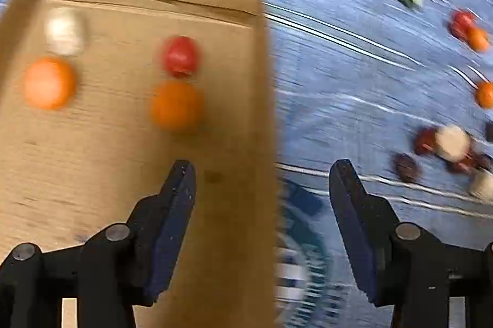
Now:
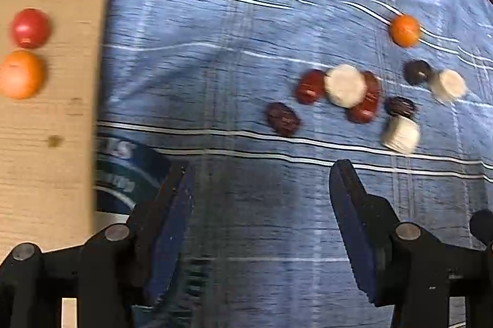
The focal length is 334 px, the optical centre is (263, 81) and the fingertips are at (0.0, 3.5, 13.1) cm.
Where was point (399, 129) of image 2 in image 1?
[482, 180]
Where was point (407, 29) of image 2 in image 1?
[491, 94]
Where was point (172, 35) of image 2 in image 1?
[318, 83]
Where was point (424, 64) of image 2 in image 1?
out of view
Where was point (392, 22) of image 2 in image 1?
[479, 87]
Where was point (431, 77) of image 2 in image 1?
out of view
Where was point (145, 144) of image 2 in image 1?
[301, 184]
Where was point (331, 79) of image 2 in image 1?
[441, 136]
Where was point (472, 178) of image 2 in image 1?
out of view
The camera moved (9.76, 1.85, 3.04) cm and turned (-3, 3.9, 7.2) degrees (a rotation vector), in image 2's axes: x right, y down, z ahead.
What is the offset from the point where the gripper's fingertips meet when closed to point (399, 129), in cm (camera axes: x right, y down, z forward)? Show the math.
Same point in image 1: (482, 180)
Lens distortion: too large to triangulate
Depth ≈ 24.2 cm
Right of the camera ≈ 10.6 cm
Down from the camera ≈ 3.7 cm
Offset = (right, down, depth) - fingertips = (10.6, 3.7, 24.2) - (0.0, 3.5, 13.1) = (10.6, 0.2, 11.1) cm
Between the fingers? no
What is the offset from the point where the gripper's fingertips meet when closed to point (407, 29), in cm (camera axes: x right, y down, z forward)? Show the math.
Same point in image 1: (491, 94)
Lens distortion: too large to triangulate
Depth ≈ 30.6 cm
Right of the camera ≈ 14.3 cm
Down from the camera ≈ -5.2 cm
Offset = (right, down, depth) - fingertips = (14.3, -5.2, 30.6) - (0.0, 3.5, 13.1) = (14.3, -8.7, 17.5) cm
Between the fingers? no
